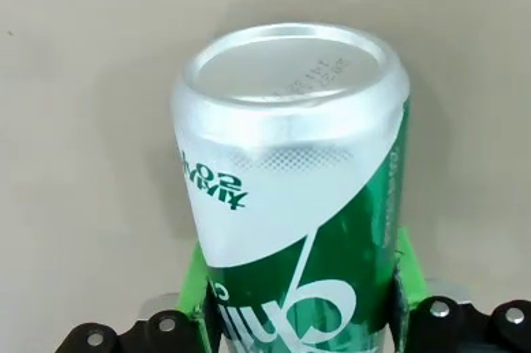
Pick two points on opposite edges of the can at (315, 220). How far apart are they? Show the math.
Real size ≈ 4.6 cm
Endpoints: (193, 213), (396, 226)
Apparent size = √((396 - 193)² + (226 - 213)²) = 203 px
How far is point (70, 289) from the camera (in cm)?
19.0
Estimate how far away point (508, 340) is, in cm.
9.1
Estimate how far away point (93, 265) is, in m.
0.181
